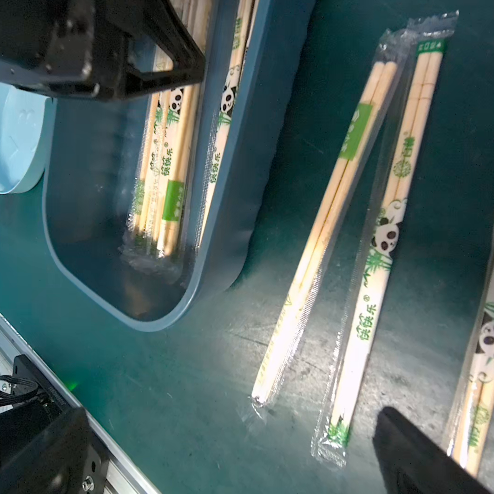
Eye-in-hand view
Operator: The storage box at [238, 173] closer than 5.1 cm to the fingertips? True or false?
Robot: False
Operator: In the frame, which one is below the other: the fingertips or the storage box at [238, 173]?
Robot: The fingertips
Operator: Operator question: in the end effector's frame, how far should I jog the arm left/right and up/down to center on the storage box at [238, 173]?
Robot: Right 0.6 cm, then up 5.4 cm
